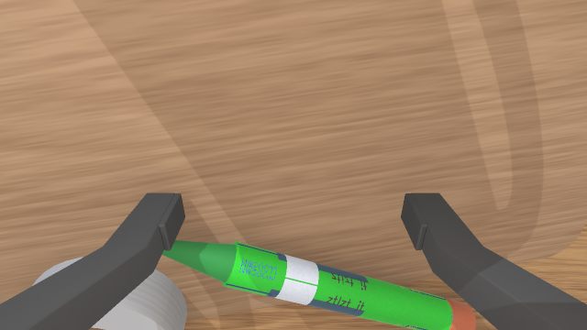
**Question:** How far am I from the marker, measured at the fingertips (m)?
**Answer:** 0.033 m

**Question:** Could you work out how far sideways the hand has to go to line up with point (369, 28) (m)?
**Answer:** right by 0.021 m

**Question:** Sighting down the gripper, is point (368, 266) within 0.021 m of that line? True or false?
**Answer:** false

